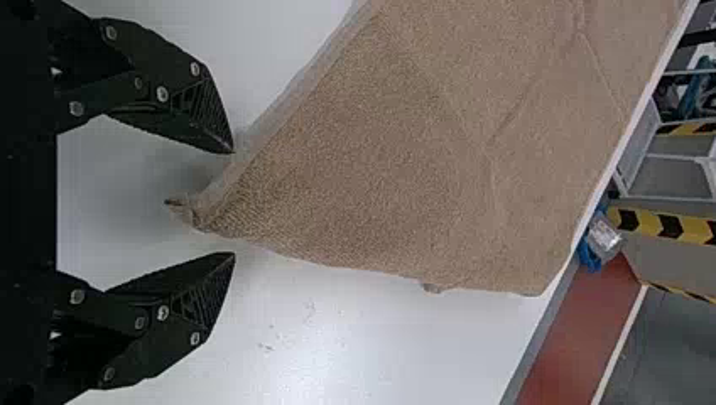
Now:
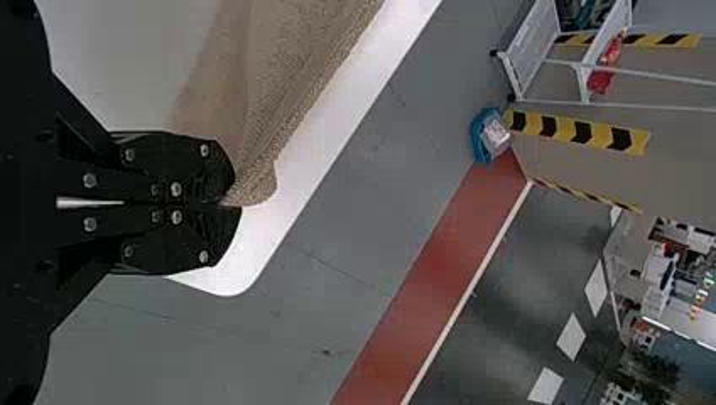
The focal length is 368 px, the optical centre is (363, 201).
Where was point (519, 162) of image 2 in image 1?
[630, 265]
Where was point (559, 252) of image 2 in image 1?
[694, 369]
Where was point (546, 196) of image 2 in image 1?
[665, 302]
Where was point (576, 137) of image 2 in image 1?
[712, 239]
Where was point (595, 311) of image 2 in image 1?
out of view
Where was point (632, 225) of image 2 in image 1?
out of view
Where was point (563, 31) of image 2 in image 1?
[664, 121]
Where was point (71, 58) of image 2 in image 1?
[246, 307]
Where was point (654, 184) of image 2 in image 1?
out of view
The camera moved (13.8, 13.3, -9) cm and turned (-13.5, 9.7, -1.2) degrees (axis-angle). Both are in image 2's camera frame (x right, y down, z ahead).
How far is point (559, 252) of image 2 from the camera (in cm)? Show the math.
In image 1: (694, 369)
Lens distortion: small
Without the rotation = (694, 369) rotated by (13.5, -9.7, 1.2) degrees = (576, 265)
Disparity in x = 576 - 559 = 17 px
Pixels from centre = 576 - 363 = 213 px
Depth = (focal length * move right - pixels from centre * move ahead) / disparity = (368 * 13.8 - 213 * (-9)) / 17 = (5078.4 - (-1917)) / 17 = 6995.4 / 17 = 411.5 cm
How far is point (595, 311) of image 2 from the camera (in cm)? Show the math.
In image 1: out of view, so can't triangulate
Depth by eye: about 687.1 cm
